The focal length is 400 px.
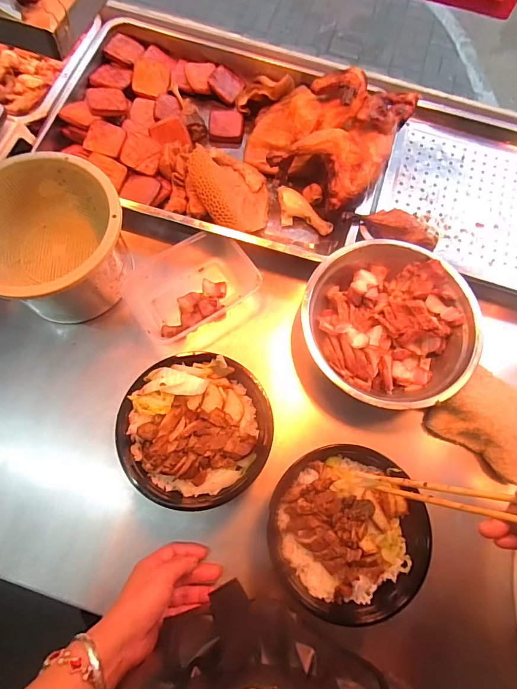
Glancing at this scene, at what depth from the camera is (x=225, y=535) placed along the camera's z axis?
1.621 feet

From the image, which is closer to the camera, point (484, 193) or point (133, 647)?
point (133, 647)

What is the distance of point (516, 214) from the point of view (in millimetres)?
603

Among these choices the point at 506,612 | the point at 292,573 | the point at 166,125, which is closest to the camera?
the point at 292,573

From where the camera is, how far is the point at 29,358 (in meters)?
0.54

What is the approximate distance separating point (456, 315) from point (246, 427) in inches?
12.12

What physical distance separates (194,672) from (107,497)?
0.23 m

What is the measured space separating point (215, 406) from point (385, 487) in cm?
19.8

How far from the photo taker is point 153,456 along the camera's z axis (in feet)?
1.42

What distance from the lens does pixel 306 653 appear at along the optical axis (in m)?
0.30

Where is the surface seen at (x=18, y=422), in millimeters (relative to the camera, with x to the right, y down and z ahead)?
(-304, 99, 506)

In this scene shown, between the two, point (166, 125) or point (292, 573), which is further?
point (166, 125)

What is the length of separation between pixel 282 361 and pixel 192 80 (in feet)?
1.58

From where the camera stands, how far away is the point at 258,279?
0.54 metres

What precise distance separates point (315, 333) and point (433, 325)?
0.15 m

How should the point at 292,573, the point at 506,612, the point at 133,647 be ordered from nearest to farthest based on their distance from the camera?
the point at 133,647, the point at 292,573, the point at 506,612

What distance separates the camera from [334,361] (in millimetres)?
505

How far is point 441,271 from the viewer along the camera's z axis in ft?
1.72

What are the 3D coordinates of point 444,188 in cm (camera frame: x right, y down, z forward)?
(28.7, -24.0, 61.6)

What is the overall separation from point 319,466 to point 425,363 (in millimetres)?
210

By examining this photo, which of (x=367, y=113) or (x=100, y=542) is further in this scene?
(x=367, y=113)

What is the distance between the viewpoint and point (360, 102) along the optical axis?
547 millimetres

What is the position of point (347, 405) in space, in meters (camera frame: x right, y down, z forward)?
(0.121, 0.082, 0.541)
